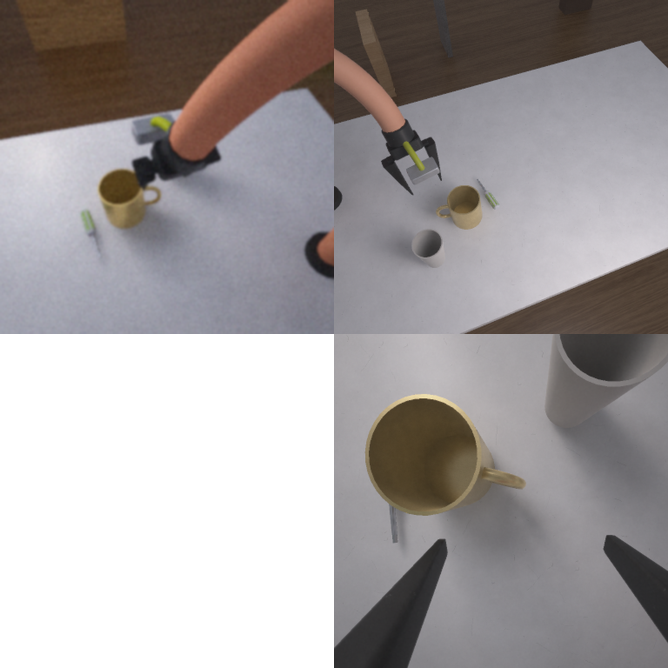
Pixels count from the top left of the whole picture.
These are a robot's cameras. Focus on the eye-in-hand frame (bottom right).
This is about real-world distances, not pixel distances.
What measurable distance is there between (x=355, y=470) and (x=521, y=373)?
0.236m

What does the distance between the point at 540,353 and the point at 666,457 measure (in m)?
0.185

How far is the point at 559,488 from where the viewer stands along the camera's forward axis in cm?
23.6

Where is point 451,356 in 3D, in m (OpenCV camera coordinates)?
(-0.059, -0.171, 0.238)

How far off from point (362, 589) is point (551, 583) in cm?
24.3

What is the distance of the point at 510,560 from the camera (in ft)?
0.800

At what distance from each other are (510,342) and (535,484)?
16.7cm

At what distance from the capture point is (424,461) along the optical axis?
0.780ft

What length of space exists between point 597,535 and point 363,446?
0.306 meters

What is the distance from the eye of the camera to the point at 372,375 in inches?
9.64

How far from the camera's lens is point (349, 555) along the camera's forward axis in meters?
0.258

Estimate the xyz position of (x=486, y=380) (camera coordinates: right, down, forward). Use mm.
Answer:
(-17, -142, 236)

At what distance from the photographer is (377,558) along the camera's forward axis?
0.838 feet

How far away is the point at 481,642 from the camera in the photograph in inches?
9.89

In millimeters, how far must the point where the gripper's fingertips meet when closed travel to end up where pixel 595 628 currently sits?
221

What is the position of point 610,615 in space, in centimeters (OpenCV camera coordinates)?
(13.0, 13.5, 23.9)

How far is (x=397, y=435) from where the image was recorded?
174mm

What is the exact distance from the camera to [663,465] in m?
0.227

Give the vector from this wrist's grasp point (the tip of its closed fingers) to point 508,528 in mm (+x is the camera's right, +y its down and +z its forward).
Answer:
(-2, 13, 147)

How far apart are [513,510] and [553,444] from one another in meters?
0.090
